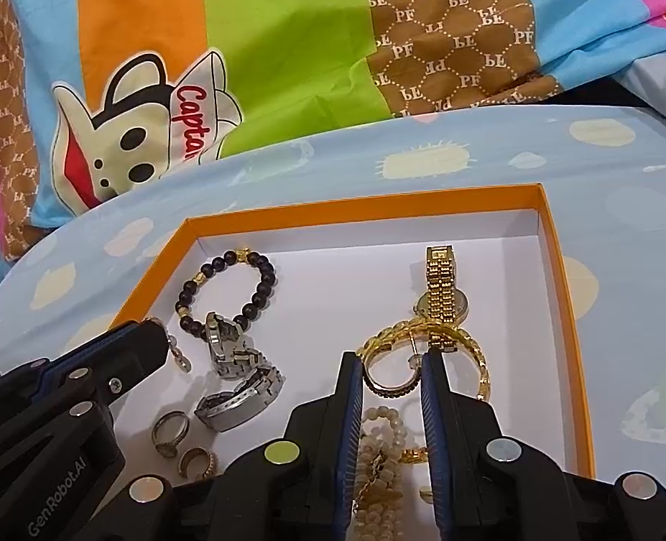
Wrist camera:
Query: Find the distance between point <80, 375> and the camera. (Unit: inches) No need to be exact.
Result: I'd say 5in.
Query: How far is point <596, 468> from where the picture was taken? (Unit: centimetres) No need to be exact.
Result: It's 12cm away.
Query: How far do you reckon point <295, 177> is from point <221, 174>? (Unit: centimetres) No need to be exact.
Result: 7cm
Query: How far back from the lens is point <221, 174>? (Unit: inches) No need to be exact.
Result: About 14in from the camera.
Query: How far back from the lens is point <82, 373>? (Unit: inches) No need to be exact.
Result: I'd say 5in.
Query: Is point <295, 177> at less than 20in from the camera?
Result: Yes.
